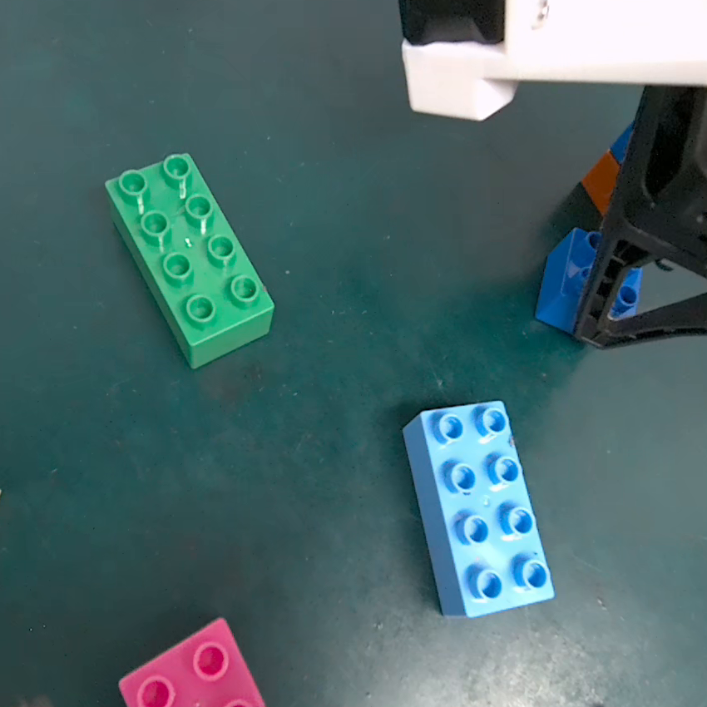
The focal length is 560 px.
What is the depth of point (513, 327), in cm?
22.1
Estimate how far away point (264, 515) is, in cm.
18.5
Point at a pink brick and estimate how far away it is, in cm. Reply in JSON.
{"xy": [194, 701], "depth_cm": 14.8}
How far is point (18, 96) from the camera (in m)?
0.209
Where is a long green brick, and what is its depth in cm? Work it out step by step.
Pixel: (194, 264)
Opposite edges: (144, 280), (233, 232)
Size in pixels = sqrt((233 - 144)^2 + (280 - 232)^2) = 101 px
True size: about 3.3 cm
Depth = focal length * true size / size in pixels = 560 * 3.3 / 101 = 18.3 cm
